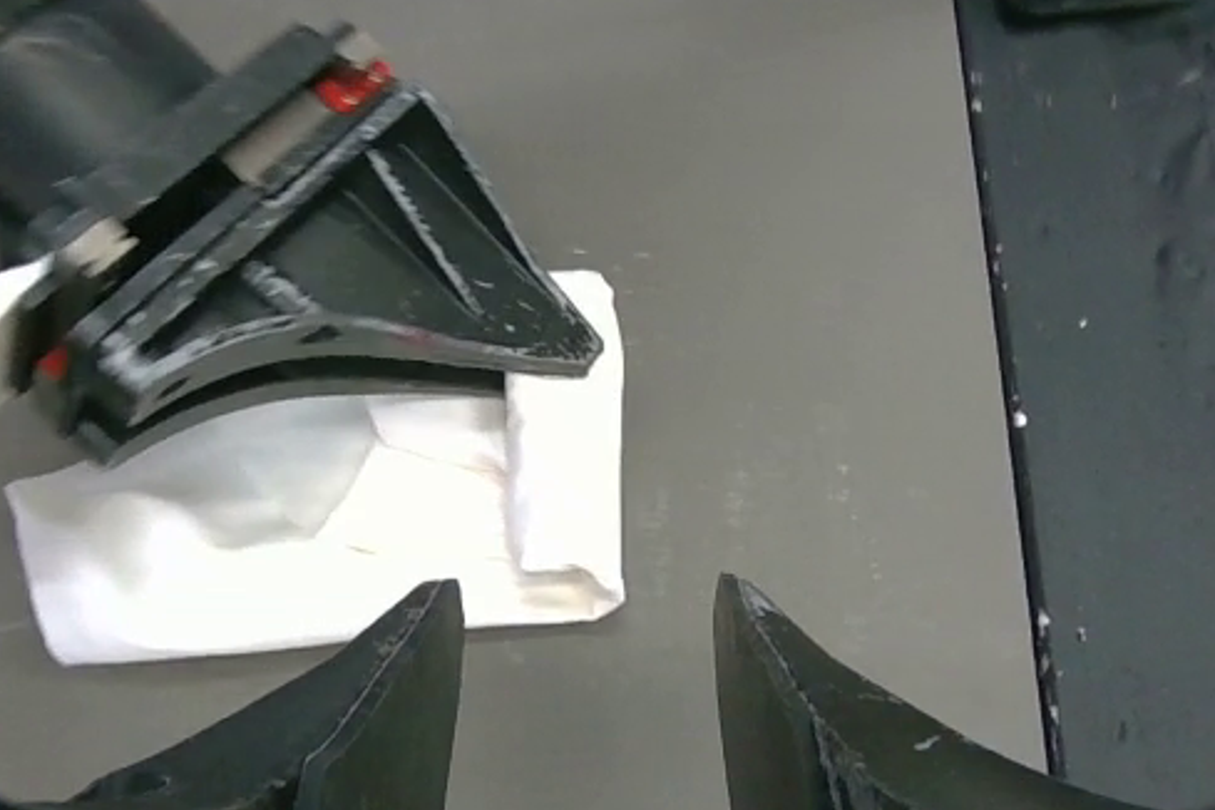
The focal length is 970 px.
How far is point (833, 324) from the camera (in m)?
0.271
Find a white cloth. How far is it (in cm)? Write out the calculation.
Location: (274, 527)
Edge pixels: (11, 500), (619, 443)
Size in pixels = √((619 − 11)² + (500 − 443)²) = 611 px
Actual size ≈ 17.5 cm
Distance from the camera = focal length × actual size / size in pixels = 970 × 17.5 / 611 = 27.8 cm
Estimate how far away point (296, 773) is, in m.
0.077
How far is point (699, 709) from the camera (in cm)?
24.1
